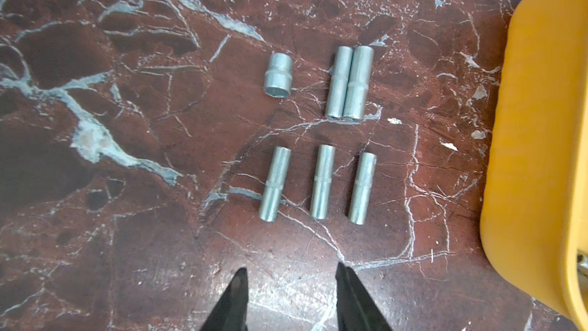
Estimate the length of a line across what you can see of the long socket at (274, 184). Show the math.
Real size: about 4.5 cm
Opposite edges: (266, 220), (283, 147)
Size in pixels = sqrt((283 - 266)^2 + (220 - 147)^2) = 75 px
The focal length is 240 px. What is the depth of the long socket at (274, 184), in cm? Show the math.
Depth = focal length * real size / size in pixels = 240 * 4.5 / 75 = 14.4 cm
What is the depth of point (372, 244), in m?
0.175
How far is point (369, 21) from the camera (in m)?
0.182
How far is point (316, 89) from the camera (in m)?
0.174
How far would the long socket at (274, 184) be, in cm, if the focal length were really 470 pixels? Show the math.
Depth = focal length * real size / size in pixels = 470 * 4.5 / 75 = 28.2 cm
